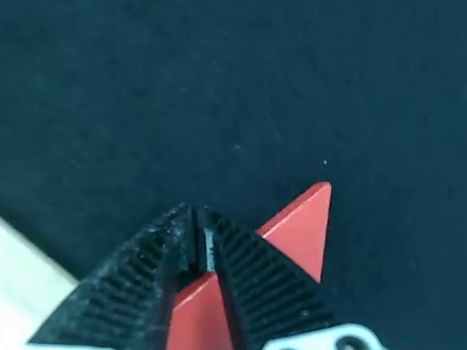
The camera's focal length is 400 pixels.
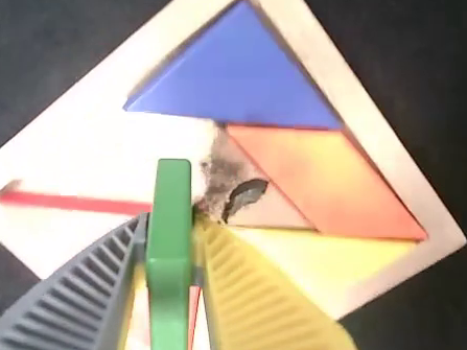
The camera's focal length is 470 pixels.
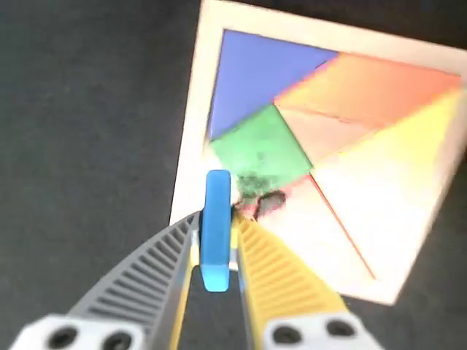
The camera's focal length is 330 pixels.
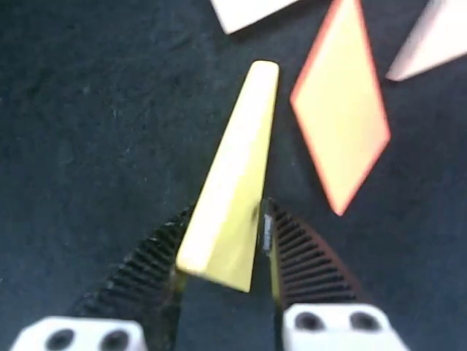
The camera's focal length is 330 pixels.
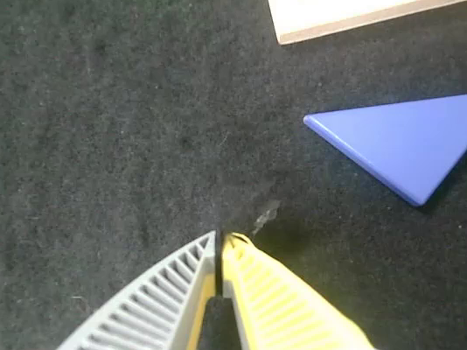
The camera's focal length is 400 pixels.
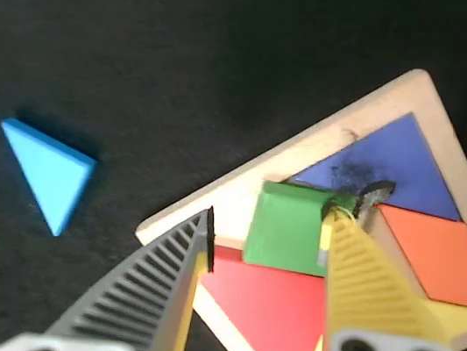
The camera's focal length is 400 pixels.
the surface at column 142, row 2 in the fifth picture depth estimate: 15.1 cm
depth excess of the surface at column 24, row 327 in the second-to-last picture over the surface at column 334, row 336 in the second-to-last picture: 5.8 cm
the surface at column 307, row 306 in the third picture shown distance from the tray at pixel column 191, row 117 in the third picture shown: 9.5 cm
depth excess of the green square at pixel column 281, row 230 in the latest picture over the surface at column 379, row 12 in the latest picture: 2.1 cm
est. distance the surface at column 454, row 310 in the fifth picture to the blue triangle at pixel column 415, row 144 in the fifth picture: 5.5 cm
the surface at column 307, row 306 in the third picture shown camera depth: 8.3 cm
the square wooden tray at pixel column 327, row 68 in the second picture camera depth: 13.4 cm
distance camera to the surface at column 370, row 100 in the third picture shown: 13.8 cm
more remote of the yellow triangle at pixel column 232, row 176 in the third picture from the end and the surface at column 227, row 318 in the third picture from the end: the surface at column 227, row 318 in the third picture from the end
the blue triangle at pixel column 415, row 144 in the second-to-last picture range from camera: 13.2 cm
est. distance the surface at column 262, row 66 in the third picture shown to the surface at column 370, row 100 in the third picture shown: 4.7 cm
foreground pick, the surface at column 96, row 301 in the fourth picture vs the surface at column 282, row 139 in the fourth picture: the surface at column 96, row 301 in the fourth picture
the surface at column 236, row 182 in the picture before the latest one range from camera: 13.9 cm
